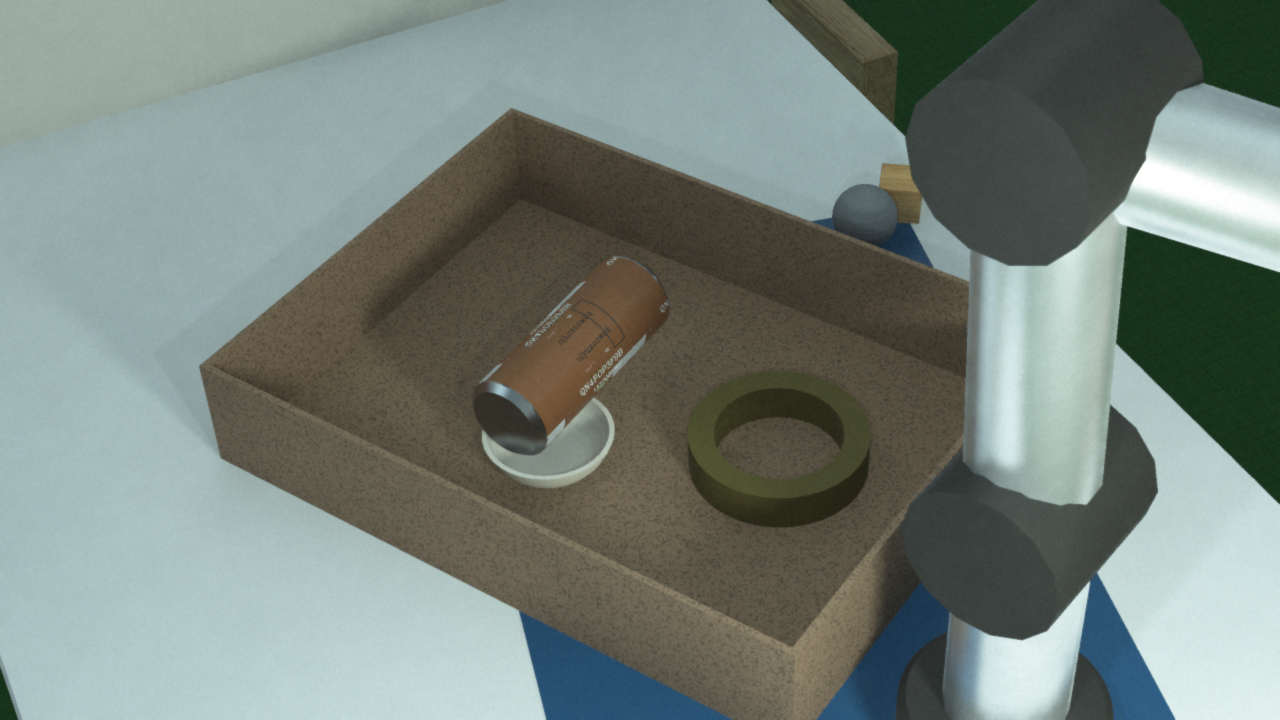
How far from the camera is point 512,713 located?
1103 mm

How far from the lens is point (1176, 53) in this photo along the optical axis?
31.84 inches

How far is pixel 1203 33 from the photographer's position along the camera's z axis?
10.087ft

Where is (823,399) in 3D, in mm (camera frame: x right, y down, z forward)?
(108, 23, 1233)

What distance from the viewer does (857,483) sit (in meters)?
1.20

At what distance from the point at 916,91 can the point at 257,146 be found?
1660 millimetres

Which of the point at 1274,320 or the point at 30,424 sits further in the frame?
the point at 1274,320

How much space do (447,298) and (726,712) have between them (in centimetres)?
38.2

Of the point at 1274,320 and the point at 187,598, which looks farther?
the point at 1274,320

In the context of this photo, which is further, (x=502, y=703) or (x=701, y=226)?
(x=701, y=226)

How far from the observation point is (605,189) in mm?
1369

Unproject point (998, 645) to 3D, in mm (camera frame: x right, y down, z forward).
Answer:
(169, 134, 981)

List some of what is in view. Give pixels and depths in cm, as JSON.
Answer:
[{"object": "can", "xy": [570, 356], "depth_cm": 119.5}]

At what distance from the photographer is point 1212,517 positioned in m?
1.19

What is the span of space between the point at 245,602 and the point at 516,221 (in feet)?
1.18

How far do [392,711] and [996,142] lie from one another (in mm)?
494

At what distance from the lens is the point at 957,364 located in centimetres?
127.5

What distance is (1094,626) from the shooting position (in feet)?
3.71
